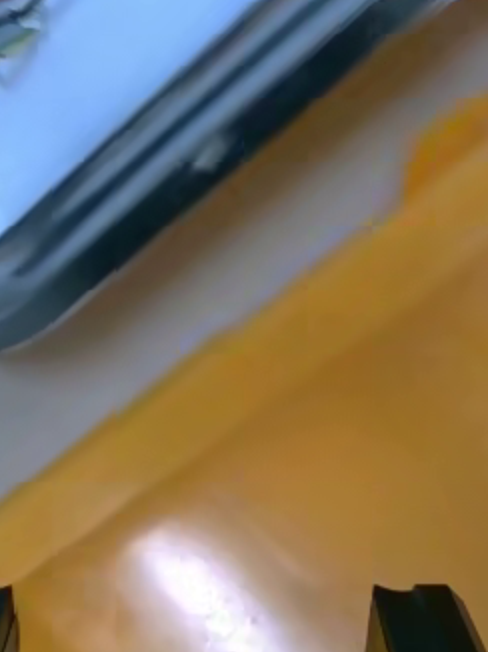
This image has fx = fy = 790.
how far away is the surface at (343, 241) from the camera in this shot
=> 0.219 metres
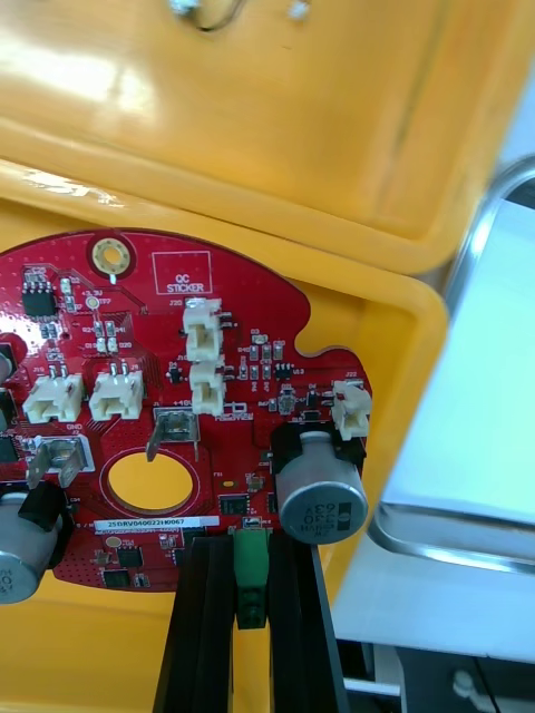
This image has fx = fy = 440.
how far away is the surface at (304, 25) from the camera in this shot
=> 0.221 metres
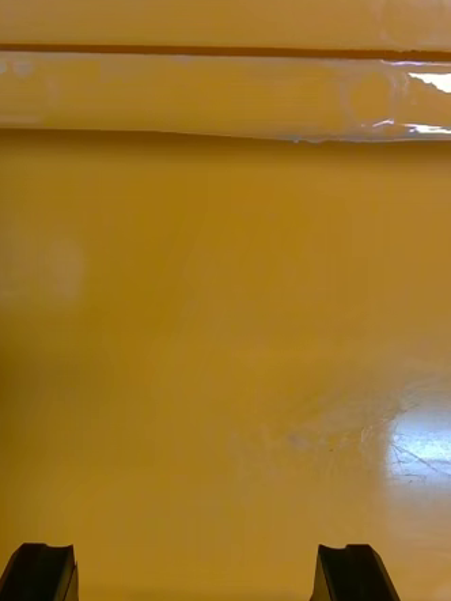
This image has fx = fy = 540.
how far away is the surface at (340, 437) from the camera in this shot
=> 0.227 metres
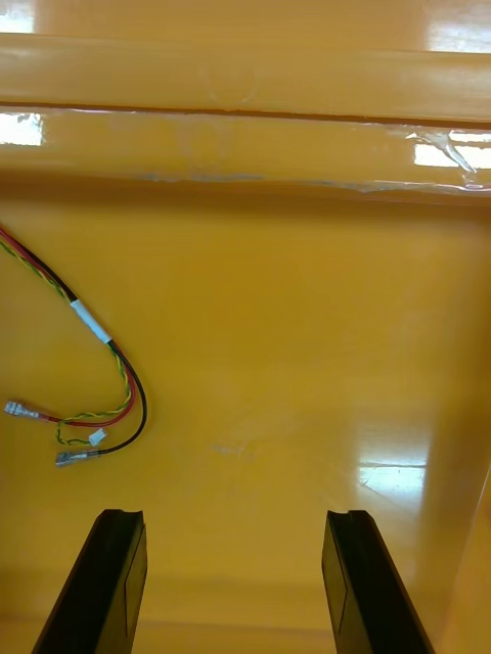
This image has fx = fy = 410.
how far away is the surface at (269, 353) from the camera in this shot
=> 0.195 metres
